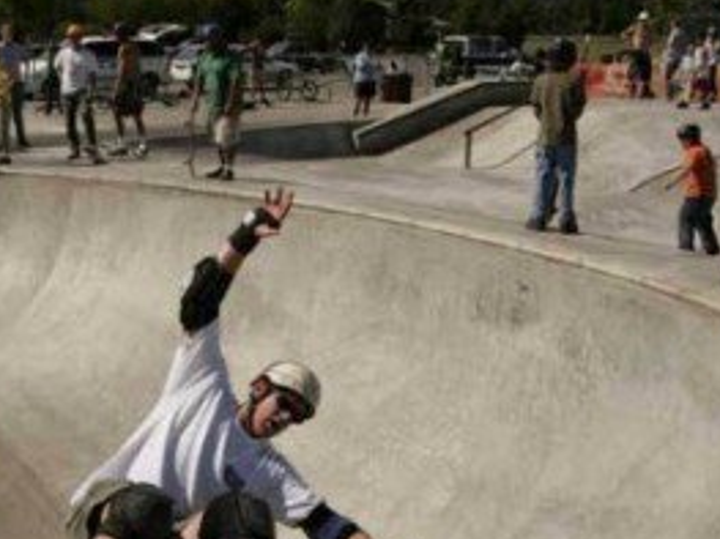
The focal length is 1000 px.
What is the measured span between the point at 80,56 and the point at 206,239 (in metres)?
5.37

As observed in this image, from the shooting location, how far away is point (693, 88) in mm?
25278

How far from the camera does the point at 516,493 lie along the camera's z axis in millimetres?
8502

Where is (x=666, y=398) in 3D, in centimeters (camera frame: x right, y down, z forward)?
(234, 101, 817)

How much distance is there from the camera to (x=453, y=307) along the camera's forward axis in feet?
35.2

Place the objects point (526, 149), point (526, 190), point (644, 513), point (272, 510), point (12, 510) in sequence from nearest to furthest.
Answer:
point (272, 510), point (644, 513), point (12, 510), point (526, 190), point (526, 149)

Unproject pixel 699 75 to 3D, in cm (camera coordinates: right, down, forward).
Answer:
(753, -434, 2439)

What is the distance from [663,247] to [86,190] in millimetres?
7825

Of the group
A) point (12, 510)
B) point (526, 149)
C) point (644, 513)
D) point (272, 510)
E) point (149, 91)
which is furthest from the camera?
point (149, 91)

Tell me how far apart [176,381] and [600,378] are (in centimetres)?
503

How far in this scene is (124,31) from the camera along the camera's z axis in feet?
52.5

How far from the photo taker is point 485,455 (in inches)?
359

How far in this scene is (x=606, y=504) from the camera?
301 inches

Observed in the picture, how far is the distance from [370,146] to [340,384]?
568 inches

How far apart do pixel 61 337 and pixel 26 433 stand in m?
2.21

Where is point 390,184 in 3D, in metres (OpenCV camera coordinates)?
(0.47, -1.46, 17.75)

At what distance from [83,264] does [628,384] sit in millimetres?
8058

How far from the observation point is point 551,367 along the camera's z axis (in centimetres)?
935

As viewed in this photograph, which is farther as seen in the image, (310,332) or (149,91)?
(149,91)

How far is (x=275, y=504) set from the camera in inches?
185

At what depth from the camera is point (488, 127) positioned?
24.6 meters

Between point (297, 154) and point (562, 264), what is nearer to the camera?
point (562, 264)

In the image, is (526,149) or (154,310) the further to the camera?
(526,149)
